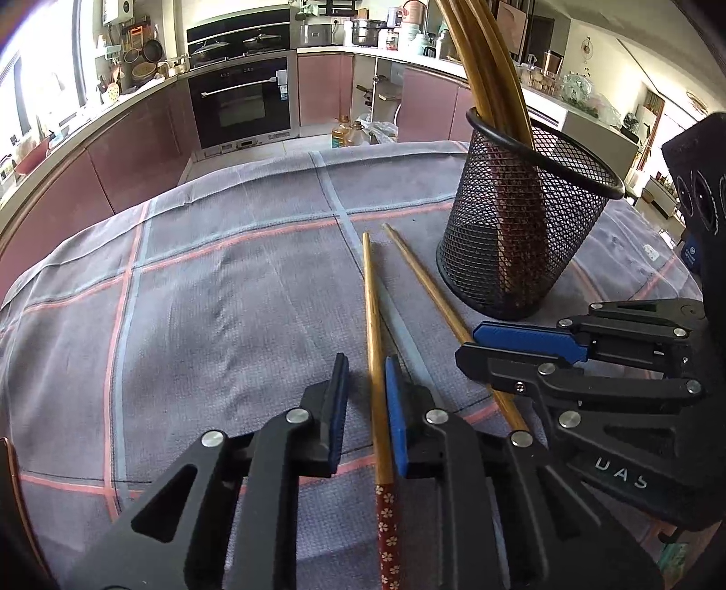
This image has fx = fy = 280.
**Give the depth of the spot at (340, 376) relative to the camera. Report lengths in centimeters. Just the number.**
10.2

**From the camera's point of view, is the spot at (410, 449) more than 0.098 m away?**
No.

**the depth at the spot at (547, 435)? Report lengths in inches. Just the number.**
2.6

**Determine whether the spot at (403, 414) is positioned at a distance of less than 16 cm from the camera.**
Yes.

